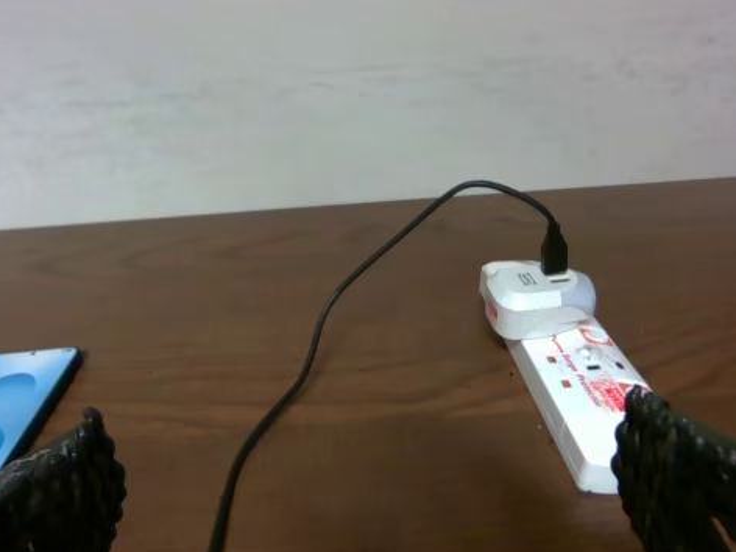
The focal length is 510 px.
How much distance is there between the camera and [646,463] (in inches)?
3.24

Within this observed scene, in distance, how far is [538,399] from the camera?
0.33m

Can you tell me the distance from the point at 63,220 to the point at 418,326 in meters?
0.48

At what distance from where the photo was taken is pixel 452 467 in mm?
294

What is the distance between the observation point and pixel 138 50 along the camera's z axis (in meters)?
0.53

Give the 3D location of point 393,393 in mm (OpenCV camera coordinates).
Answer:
(17, 80, 347)

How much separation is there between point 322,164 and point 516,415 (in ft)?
1.26

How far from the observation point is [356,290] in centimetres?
46.1

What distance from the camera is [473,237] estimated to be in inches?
21.18

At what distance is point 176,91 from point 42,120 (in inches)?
6.22

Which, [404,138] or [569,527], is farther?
[404,138]

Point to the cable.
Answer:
[317, 337]

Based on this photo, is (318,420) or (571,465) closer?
(571,465)

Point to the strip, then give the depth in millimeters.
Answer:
[563,364], 327 millimeters

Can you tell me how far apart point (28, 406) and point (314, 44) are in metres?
0.43

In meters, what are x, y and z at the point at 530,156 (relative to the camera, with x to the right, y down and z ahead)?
(0.196, -0.144, 0.613)

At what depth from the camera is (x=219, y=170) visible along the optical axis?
597 mm

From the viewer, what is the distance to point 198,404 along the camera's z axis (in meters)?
0.35

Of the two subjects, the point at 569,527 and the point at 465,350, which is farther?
the point at 465,350
